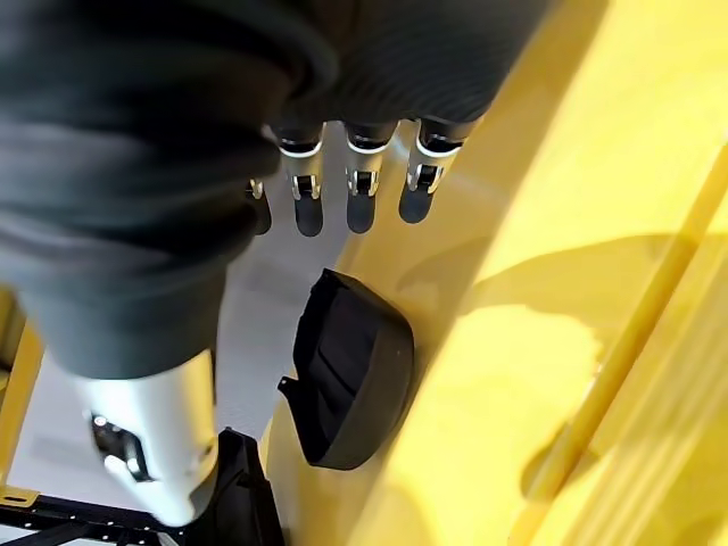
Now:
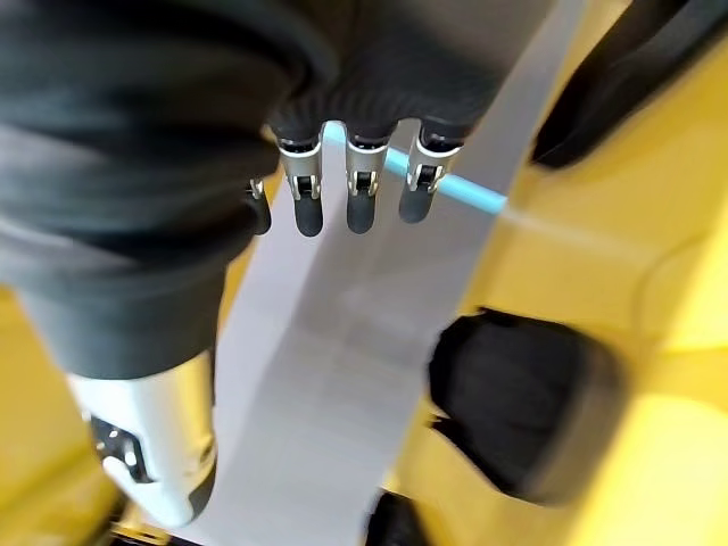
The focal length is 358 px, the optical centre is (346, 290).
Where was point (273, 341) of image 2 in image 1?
hidden
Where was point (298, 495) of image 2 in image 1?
hidden
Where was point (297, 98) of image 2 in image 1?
on the gripper
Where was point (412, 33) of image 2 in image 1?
on the gripper
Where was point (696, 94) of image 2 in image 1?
[522, 92]
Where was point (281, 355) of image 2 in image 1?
hidden
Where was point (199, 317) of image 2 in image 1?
on the gripper
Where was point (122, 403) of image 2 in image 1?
on the gripper
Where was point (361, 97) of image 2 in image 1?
on the gripper
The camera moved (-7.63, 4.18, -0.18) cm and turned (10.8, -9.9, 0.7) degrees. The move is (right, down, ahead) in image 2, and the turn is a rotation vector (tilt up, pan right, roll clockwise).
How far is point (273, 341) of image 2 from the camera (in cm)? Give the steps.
Match in image 1: hidden, so can't triangulate
Depth ≈ 75.9 cm
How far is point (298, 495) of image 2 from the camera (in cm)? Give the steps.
Match in image 1: hidden, so can't triangulate
Depth ≈ 75.6 cm
